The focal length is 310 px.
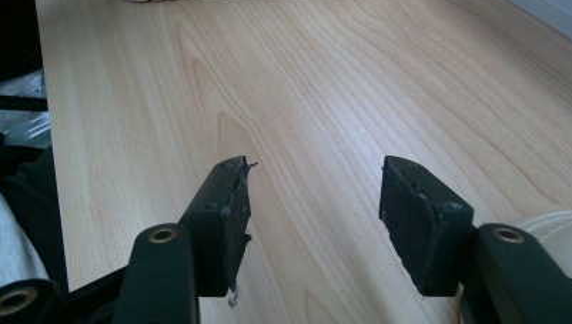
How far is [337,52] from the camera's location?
8.48 inches

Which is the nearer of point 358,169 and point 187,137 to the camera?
point 358,169

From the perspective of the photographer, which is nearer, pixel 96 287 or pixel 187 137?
pixel 96 287

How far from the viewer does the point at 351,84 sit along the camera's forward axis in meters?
0.201

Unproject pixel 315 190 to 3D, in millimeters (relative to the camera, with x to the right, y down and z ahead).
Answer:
(17, 16, 177)

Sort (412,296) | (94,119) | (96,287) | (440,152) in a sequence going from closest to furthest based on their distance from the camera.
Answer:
(96,287) → (412,296) → (440,152) → (94,119)

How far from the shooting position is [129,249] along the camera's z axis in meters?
0.188

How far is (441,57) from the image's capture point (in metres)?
0.196

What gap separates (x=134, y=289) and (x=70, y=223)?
188mm

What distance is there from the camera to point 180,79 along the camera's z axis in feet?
0.777

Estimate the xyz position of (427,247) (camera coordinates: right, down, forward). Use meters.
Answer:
(0.034, 0.020, 0.073)

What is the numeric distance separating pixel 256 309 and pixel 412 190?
0.114 meters

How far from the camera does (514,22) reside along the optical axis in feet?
0.639

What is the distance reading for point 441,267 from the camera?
7.2 centimetres

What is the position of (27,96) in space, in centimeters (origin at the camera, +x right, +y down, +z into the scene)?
(-88.5, -22.6, 107.1)

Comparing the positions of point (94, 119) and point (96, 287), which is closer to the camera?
point (96, 287)

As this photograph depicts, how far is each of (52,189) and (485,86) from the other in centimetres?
29.8

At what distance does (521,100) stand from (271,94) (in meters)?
0.149

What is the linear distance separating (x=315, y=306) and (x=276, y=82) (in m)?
0.143

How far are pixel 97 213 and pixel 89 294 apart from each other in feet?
0.534

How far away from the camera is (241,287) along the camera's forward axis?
6.45 inches

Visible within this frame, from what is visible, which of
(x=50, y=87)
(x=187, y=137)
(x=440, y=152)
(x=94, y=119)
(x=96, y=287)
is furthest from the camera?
(x=50, y=87)

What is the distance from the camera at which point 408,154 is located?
174 mm
